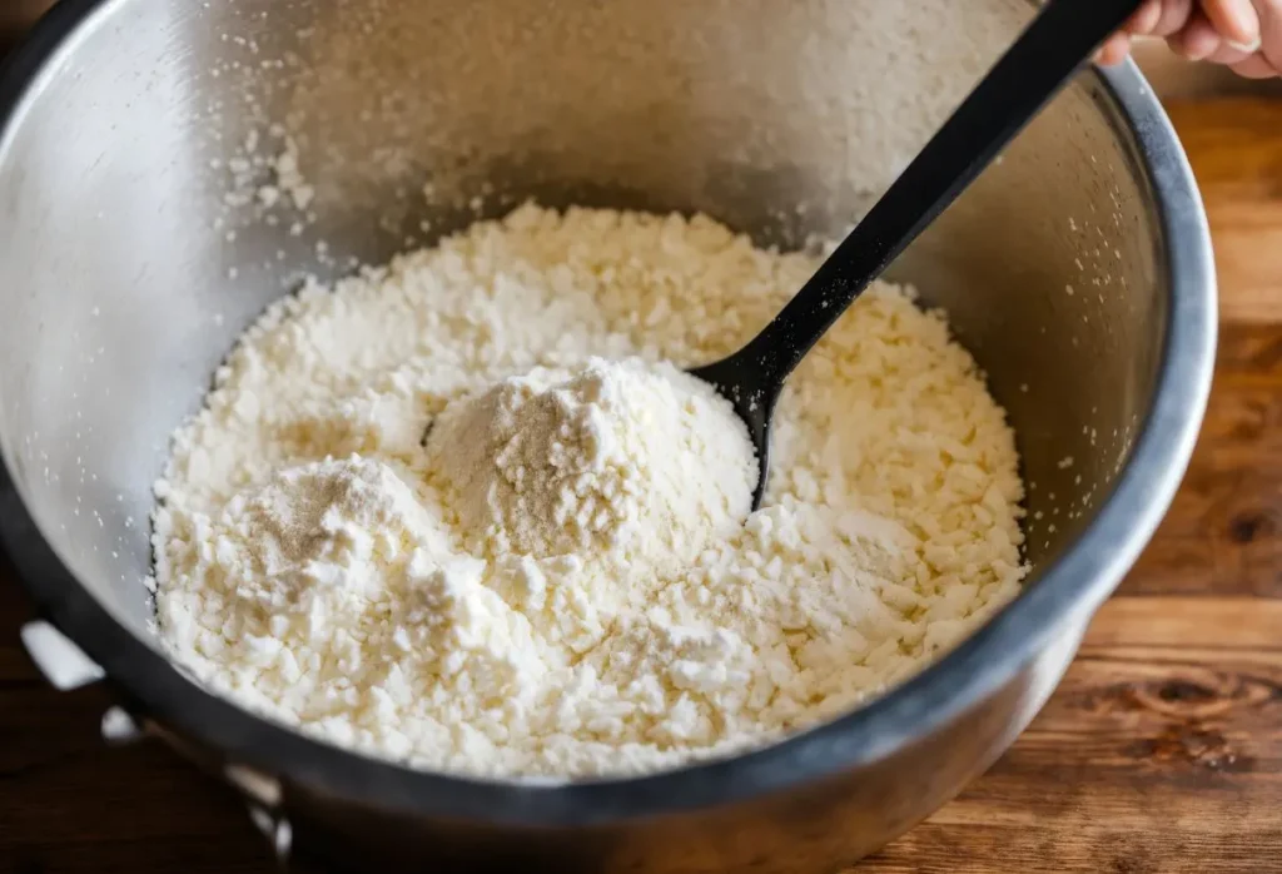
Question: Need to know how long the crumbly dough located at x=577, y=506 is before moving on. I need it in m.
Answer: 0.175 m.

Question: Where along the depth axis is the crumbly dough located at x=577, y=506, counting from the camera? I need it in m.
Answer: 0.381 m.

